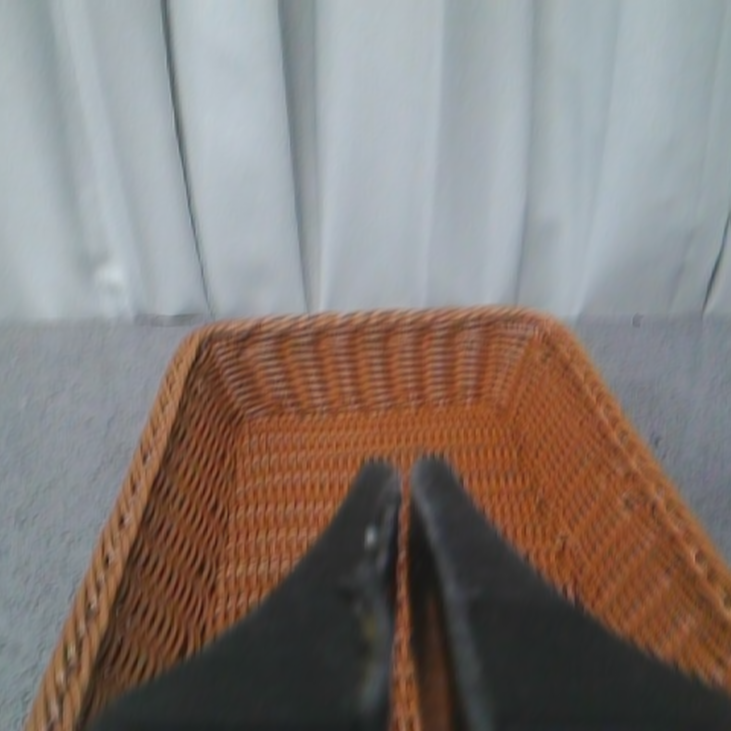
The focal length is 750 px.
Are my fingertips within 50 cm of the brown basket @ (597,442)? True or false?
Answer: true
